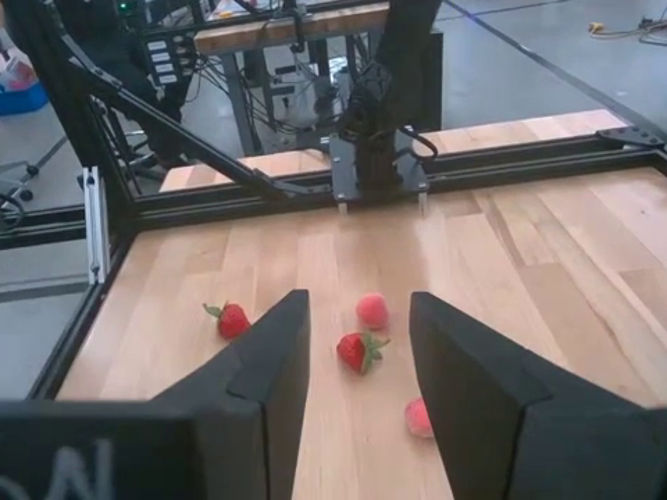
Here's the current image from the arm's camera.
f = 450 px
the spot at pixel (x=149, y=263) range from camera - 22.7 in.
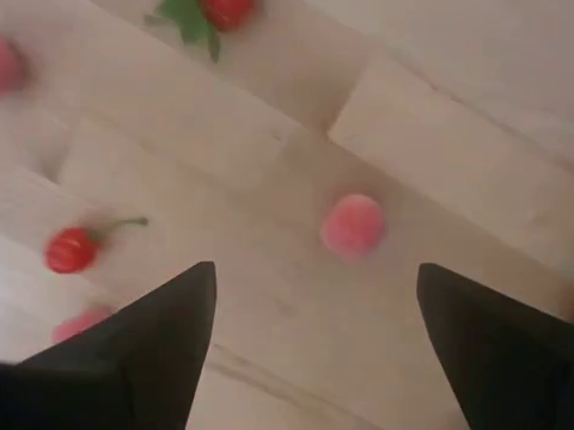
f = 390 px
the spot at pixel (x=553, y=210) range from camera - 7.7 in.
